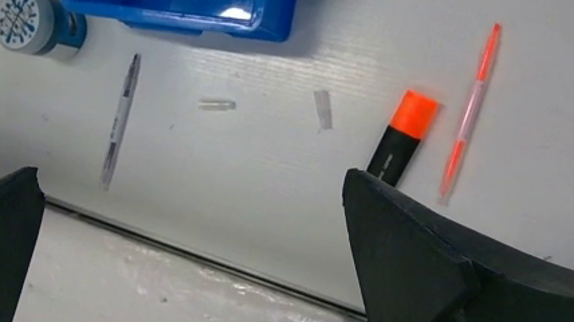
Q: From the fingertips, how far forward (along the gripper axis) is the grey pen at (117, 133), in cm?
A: I'd say 25.5 centimetres.
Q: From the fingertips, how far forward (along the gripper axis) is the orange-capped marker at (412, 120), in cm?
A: I'd say 18.0 centimetres.
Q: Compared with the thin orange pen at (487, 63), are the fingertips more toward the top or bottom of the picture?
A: The fingertips are closer to the bottom edge than the thin orange pen at (487, 63).
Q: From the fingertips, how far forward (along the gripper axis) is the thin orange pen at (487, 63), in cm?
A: I'd say 20.6 centimetres.
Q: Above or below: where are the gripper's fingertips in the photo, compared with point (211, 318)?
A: In the photo, the gripper's fingertips are above point (211, 318).
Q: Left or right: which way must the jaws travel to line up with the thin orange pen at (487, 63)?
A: Going by the photo, right.
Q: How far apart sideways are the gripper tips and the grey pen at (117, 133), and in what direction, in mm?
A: About 94 millimetres left.
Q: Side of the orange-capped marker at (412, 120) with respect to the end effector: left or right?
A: I'd say right.
